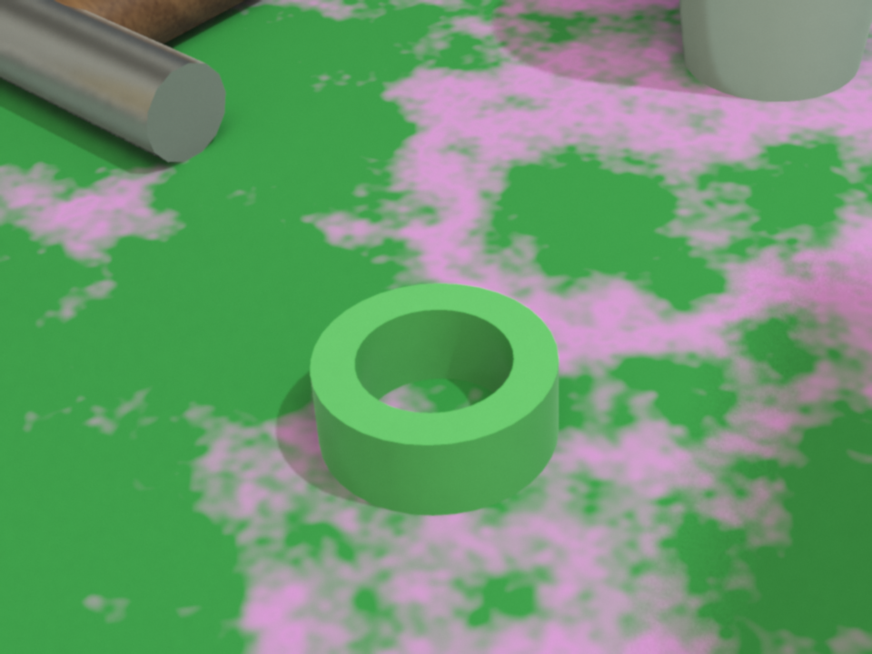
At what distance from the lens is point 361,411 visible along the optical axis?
309mm

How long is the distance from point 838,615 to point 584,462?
2.35 inches

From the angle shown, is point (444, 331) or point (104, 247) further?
point (104, 247)

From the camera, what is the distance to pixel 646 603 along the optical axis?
29.3cm

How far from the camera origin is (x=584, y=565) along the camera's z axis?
0.301 meters

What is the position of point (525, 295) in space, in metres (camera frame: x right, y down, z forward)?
(0.020, -0.007, 0.365)

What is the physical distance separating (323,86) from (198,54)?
0.140 feet

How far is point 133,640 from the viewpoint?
29.2 centimetres

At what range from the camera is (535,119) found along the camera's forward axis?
42.4 cm

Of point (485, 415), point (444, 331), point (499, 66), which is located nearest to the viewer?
point (485, 415)

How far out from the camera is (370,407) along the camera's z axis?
31.0 centimetres

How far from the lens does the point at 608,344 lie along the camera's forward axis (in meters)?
0.350

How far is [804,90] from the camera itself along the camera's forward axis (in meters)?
0.422

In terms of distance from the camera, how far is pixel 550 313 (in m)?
0.360

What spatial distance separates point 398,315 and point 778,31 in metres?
0.143

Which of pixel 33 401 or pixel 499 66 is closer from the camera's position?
pixel 33 401

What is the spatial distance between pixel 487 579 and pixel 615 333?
77mm

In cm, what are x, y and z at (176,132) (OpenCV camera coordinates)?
(-6.6, -5.0, 40.9)

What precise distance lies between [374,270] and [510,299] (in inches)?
2.05

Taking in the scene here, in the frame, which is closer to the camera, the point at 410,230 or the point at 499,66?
the point at 410,230

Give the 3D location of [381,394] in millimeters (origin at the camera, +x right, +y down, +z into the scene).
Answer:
(-12, 14, 340)

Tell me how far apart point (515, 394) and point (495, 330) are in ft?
0.071

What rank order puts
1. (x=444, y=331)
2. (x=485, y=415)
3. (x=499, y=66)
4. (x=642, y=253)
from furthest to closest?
(x=499, y=66), (x=642, y=253), (x=444, y=331), (x=485, y=415)
